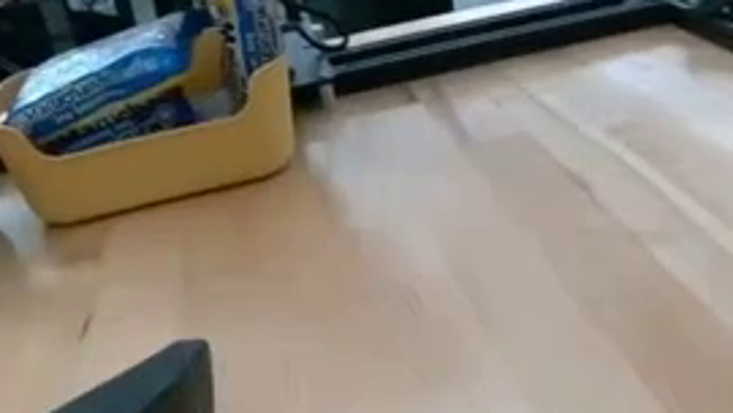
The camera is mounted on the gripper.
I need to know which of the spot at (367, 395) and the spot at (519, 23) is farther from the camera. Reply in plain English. That's the spot at (519, 23).
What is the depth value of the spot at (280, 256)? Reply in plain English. It's 47.9 cm away.
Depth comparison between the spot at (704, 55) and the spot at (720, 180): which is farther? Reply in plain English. Farther: the spot at (704, 55)
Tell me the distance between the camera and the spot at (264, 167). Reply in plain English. Somewhere near 57.6 cm.
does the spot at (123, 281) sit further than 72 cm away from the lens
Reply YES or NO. NO.
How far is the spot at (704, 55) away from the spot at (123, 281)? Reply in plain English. 45.5 cm or so.
